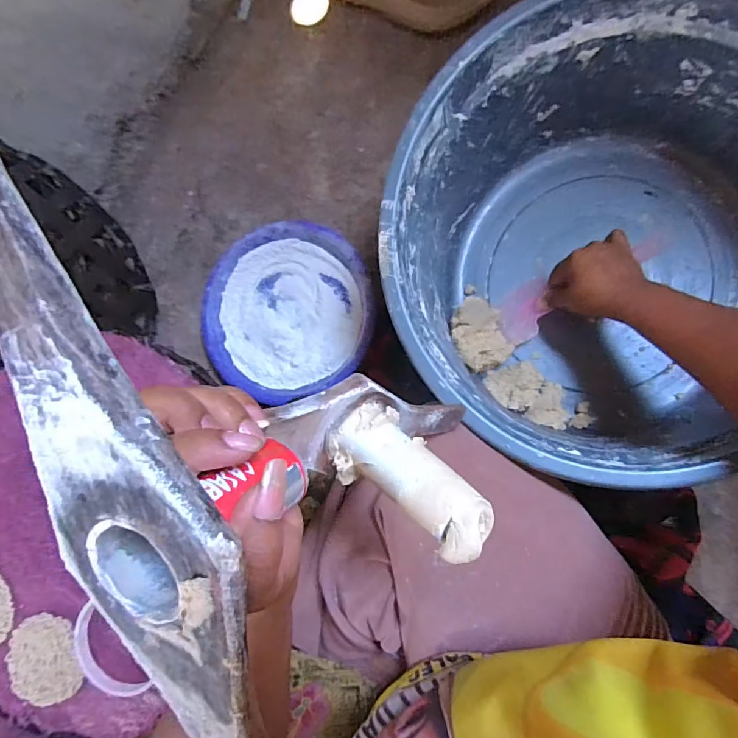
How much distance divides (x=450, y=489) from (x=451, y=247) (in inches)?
15.35

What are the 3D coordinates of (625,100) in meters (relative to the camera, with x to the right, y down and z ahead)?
(0.272, -0.278, 0.511)

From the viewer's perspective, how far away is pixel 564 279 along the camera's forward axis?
0.475m

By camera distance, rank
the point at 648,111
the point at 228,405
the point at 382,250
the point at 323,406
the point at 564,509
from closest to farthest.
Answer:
the point at 228,405
the point at 323,406
the point at 564,509
the point at 382,250
the point at 648,111

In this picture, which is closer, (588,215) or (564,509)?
(564,509)

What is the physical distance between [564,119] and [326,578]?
1.786 feet

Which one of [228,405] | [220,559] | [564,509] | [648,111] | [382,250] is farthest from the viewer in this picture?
[648,111]

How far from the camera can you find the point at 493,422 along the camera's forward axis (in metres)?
0.400

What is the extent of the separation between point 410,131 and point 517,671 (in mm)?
421

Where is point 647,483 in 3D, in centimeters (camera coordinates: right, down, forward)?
(22.2, 9.2, 35.2)

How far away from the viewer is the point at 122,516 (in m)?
0.154

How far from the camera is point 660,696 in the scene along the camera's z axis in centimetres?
19.7

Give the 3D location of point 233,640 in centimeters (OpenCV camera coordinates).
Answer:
(-4.3, 8.8, 15.3)

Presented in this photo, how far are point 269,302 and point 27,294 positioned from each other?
51.4 centimetres

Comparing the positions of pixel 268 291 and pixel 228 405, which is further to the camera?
pixel 268 291

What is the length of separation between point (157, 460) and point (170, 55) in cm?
70.1

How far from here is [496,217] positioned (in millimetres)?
587

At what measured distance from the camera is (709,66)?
435 millimetres

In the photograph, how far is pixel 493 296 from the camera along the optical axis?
574 millimetres

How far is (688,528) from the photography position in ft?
1.515

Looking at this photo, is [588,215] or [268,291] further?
[268,291]

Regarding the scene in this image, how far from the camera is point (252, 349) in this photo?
64.5cm

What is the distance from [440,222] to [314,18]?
35.8 cm
